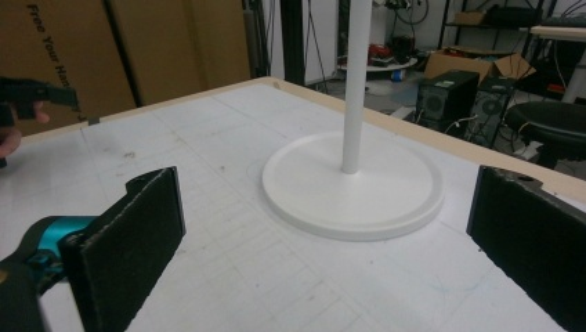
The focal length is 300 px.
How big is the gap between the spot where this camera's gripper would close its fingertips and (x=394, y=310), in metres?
0.154

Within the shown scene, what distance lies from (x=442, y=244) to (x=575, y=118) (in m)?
1.045

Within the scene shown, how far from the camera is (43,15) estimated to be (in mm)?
1461

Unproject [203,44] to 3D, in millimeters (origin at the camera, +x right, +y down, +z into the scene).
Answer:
(-562, -761, 1889)

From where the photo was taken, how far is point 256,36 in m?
1.958

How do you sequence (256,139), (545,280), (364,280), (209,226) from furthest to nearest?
(256,139)
(209,226)
(364,280)
(545,280)

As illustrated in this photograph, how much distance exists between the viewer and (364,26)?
27.2cm

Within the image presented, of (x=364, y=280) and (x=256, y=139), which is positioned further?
(x=256, y=139)

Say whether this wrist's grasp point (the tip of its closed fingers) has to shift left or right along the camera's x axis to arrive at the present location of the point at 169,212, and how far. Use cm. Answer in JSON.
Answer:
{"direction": "left", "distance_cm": 4.3}

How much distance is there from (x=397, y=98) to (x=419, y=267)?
240.4cm

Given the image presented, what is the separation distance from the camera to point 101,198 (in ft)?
1.160

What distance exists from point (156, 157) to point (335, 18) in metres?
2.398

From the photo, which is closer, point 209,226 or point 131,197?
point 131,197

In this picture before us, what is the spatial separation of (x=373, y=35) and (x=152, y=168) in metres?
2.875

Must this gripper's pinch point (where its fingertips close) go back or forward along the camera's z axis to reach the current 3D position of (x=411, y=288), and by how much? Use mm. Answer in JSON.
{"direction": "forward", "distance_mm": 115}

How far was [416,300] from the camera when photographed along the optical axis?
0.219 metres

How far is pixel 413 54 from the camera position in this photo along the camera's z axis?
3079 millimetres

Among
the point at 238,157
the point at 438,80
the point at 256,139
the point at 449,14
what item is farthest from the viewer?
the point at 449,14

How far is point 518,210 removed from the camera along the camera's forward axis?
0.243 feet

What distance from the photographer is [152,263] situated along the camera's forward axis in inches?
2.93

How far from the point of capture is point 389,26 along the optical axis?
3.157 metres

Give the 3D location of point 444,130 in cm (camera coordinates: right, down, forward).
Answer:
(81.2, -18.7, 160.5)

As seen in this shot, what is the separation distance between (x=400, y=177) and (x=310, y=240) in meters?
0.131

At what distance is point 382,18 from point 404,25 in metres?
0.644

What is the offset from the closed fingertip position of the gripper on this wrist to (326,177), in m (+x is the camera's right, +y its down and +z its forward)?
(0.030, 0.007, 0.230)

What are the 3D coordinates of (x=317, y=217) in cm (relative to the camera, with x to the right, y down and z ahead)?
(2.3, 5.0, 28.5)

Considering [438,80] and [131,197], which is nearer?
[131,197]
